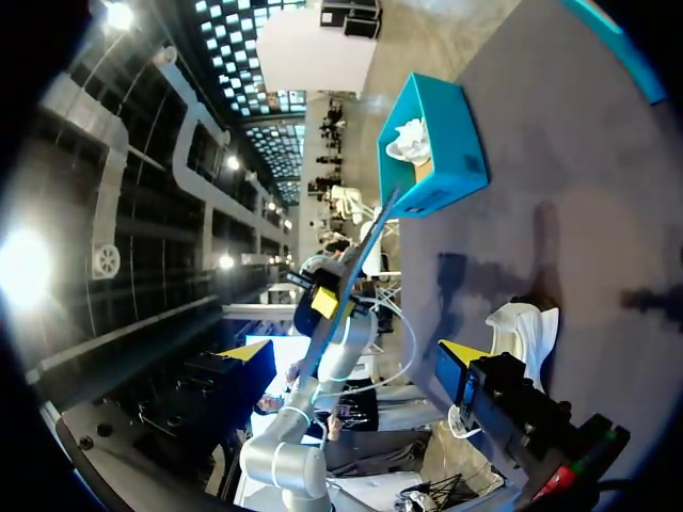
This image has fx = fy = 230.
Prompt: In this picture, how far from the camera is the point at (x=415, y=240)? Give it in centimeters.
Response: Roughly 80.9 centimeters.

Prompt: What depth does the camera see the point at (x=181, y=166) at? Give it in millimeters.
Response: Roughly 3755 millimeters.

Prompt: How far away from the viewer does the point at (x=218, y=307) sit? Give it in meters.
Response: Roughly 5.513 meters.

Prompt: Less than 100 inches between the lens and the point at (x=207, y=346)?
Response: No.

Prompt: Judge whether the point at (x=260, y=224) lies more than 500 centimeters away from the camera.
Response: Yes.

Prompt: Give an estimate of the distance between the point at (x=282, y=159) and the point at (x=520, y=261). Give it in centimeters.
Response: Roughly 795.9 centimeters.

